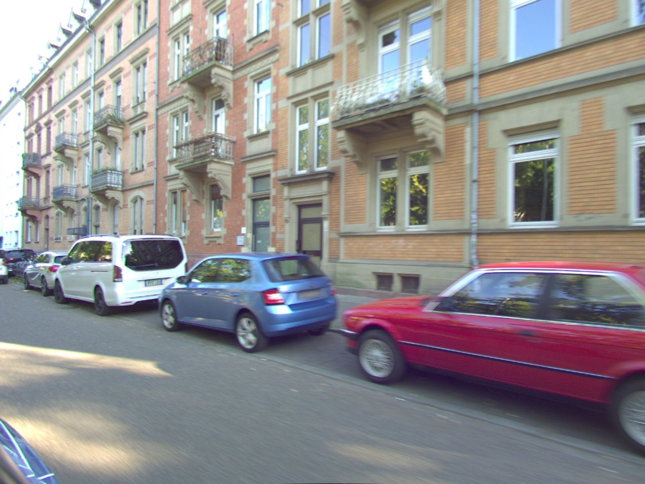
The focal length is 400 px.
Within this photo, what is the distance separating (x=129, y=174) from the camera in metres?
22.8

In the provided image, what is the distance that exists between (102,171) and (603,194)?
24.0 meters

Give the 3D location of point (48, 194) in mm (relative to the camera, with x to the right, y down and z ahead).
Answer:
(-23476, -3958, 34995)

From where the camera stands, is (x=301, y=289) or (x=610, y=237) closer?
(x=301, y=289)

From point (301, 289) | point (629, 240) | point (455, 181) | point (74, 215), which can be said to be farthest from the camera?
point (74, 215)

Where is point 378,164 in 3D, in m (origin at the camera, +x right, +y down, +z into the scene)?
(1.59, -2.12, 11.34)

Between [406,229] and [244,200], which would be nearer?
[406,229]

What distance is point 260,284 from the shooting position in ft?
19.3

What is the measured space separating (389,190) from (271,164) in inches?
172

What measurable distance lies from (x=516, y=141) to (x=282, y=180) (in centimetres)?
736

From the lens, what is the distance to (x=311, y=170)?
43.0 ft

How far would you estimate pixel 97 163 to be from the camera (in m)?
27.0

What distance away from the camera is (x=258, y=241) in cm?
1560

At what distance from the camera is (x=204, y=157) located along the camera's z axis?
15.6 m

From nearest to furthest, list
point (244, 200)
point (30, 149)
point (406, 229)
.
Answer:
1. point (406, 229)
2. point (244, 200)
3. point (30, 149)

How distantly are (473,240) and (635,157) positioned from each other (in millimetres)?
3343

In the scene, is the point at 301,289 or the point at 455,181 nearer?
the point at 301,289

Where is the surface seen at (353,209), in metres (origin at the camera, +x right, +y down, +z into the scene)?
(0.90, -0.90, 11.59)

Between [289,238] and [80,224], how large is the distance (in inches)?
851

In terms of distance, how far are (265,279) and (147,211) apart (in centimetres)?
1748

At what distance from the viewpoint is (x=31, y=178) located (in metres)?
38.0

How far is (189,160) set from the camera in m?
17.6

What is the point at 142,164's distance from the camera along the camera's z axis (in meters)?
22.2
